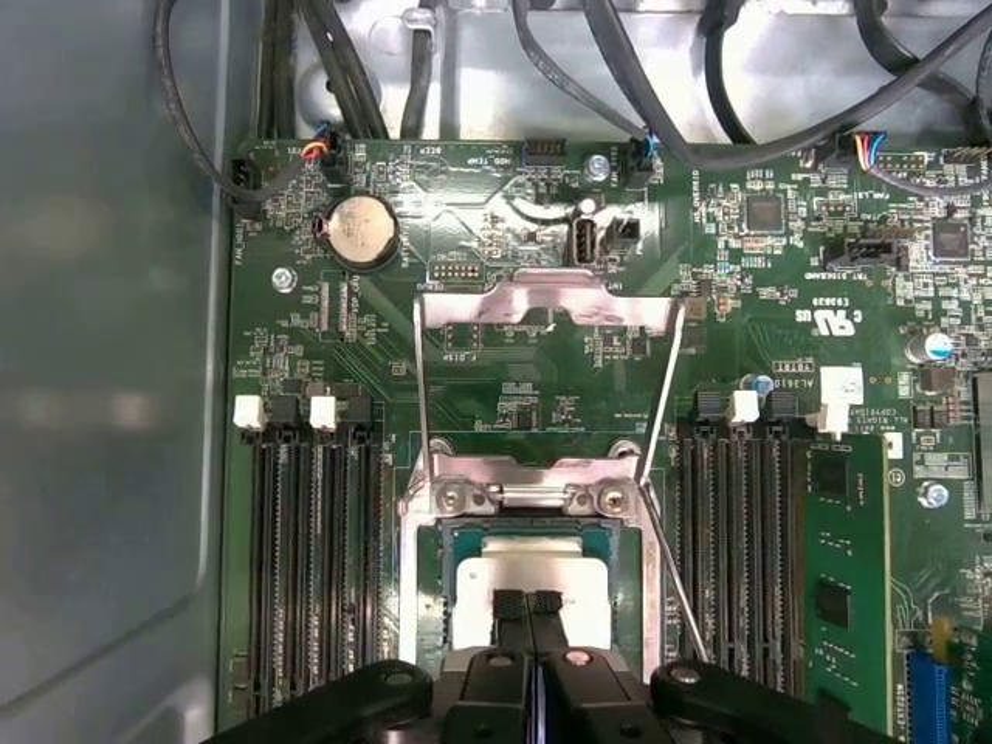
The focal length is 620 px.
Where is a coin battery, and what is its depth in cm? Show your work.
Position in the image: (357, 231)
Edge pixels: (335, 205), (388, 259)
Size in the image = √((388 − 335)² + (259 − 205)²) = 76 px
Real size ≈ 2.2 cm
Depth = focal length × real size ÷ size in the image = 620 × 2.2 ÷ 76 = 17.9 cm
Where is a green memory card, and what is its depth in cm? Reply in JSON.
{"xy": [845, 591], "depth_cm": 15.8}
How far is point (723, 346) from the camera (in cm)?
18.5
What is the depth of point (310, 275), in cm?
18.5
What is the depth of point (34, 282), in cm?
10.8
